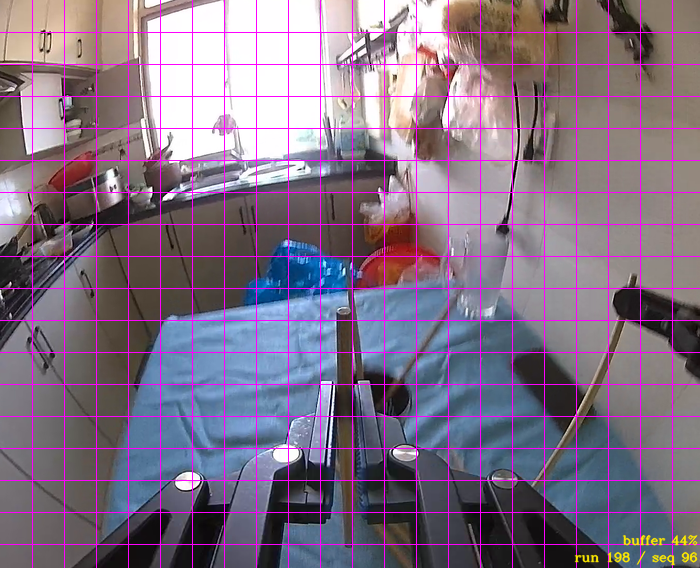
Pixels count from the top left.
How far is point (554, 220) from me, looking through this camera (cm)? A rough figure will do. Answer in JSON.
{"result_cm": 58}
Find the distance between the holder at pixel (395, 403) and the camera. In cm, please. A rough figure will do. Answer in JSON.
{"result_cm": 32}
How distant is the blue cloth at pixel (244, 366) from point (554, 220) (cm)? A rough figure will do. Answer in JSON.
{"result_cm": 68}
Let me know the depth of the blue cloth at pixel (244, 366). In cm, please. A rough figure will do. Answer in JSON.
{"result_cm": 48}
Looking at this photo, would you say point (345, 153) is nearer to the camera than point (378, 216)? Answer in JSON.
{"result": false}
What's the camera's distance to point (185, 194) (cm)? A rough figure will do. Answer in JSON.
{"result_cm": 137}
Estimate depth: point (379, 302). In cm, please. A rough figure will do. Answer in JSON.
{"result_cm": 63}
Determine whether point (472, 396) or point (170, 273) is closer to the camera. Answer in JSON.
{"result": "point (472, 396)"}
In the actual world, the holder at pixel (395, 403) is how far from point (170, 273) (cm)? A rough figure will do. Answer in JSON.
{"result_cm": 148}
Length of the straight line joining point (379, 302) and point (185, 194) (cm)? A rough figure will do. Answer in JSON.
{"result_cm": 124}
